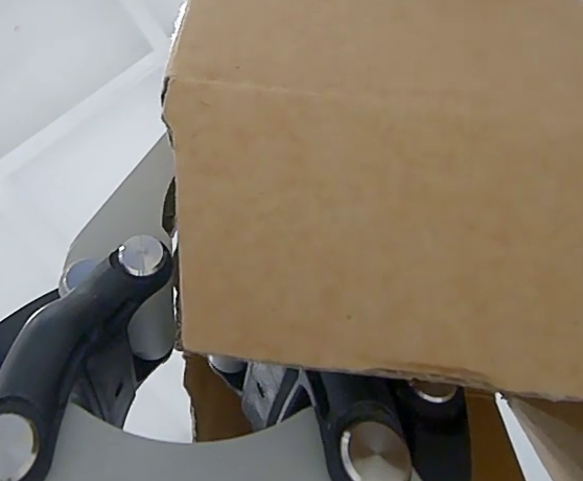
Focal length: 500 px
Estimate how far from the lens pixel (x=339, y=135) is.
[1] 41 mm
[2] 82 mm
2
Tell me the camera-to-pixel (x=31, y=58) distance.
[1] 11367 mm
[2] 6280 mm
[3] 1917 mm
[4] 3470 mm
4
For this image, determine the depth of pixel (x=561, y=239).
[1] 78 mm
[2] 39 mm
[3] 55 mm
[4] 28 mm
1
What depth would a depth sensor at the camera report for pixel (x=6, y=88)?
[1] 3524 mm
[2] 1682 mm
1
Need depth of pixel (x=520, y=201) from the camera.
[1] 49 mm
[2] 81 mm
2
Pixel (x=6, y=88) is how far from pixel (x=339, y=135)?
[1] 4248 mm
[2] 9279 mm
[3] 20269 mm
1
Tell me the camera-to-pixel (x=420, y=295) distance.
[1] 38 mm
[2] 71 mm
2
